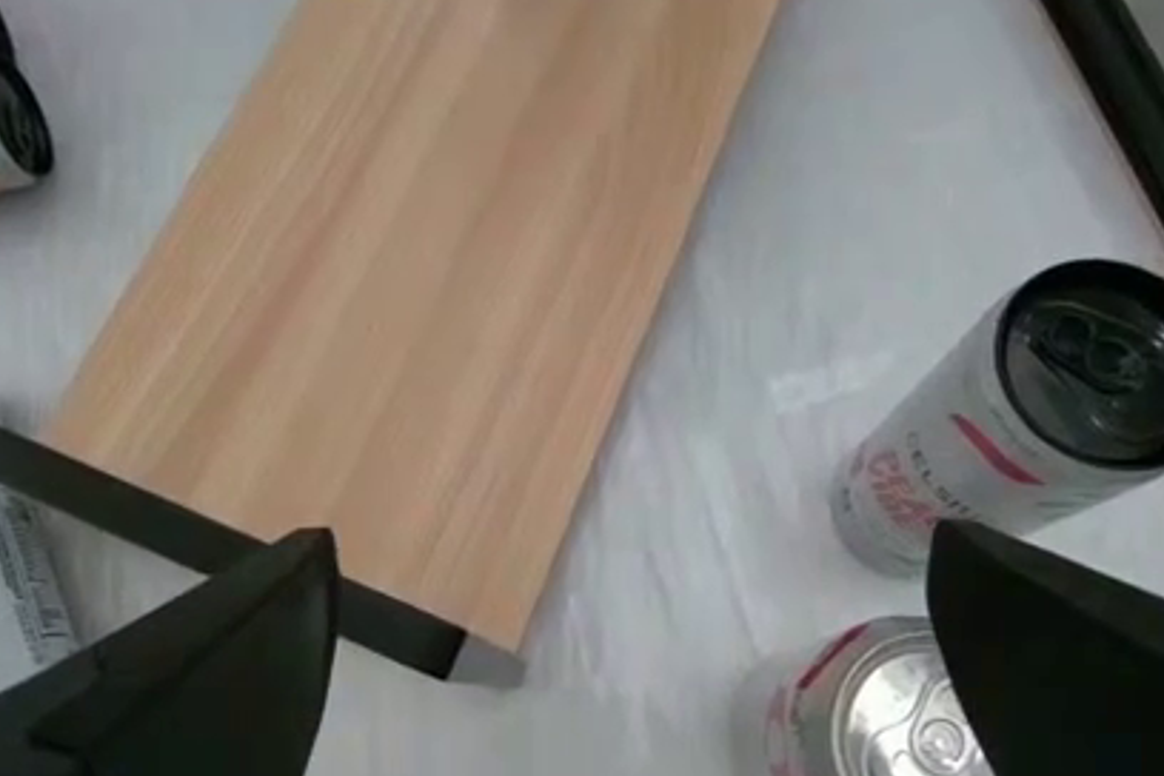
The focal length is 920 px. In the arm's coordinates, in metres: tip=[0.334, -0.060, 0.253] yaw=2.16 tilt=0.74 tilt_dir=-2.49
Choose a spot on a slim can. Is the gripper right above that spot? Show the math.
Slim can: pixel (1071, 400)
Where the gripper would land: (609, 726)
Gap right in the image ≈ 0.113 m
Gap up in the image ≈ 0.064 m
Image right, in the arm's axes = (cos(yaw), sin(yaw)) = (cos(2.16), sin(2.16)) = (-0.556, 0.831)
Image up, in the arm's axes = (-sin(yaw), cos(yaw)) = (-0.831, -0.556)
Move = gap right · image right + gap up · image up = 0.113 · (-0.556, 0.831) + 0.064 · (-0.831, -0.556) = (-0.116, 0.058) m
Goal = tip + move = (0.334, -0.060) + (-0.116, 0.058) = (0.218, -0.002) m
Distance to move = √((-0.116)² + 0.058²) = 0.130 m
Lined up (within 0.02 m)? 0.130 ≥ 0.02, so no
